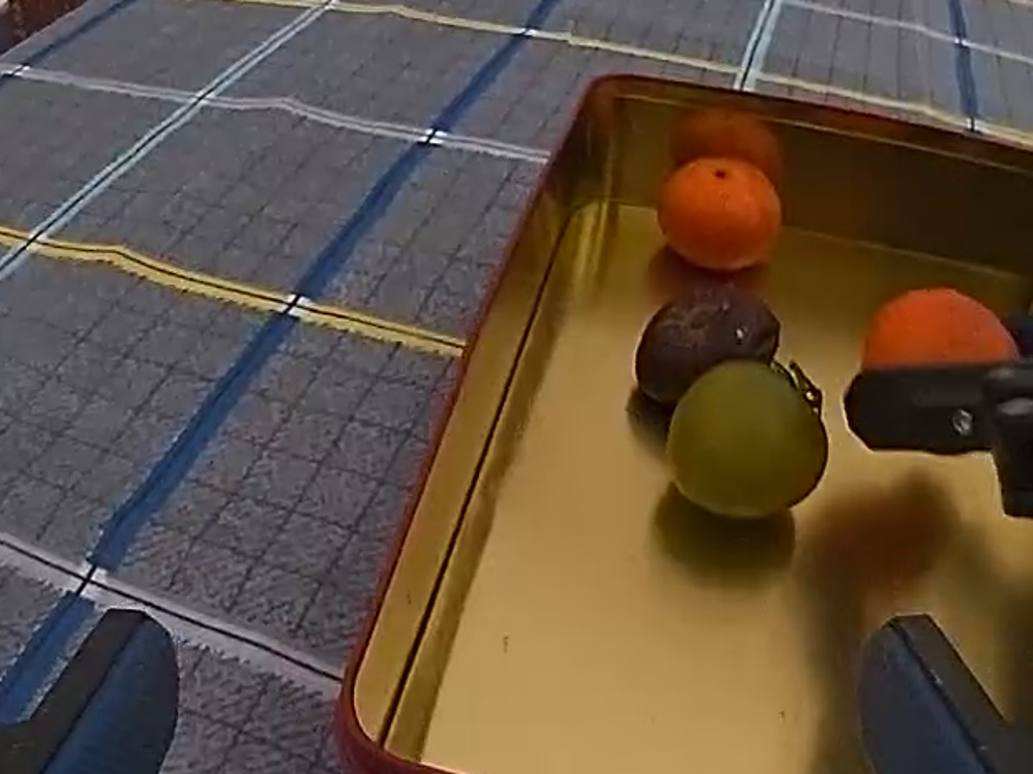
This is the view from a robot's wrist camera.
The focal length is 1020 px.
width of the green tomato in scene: 0.037 m
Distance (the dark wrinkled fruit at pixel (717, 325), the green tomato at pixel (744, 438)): 0.042 m
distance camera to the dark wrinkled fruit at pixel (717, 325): 0.256 m
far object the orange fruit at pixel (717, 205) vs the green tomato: the orange fruit
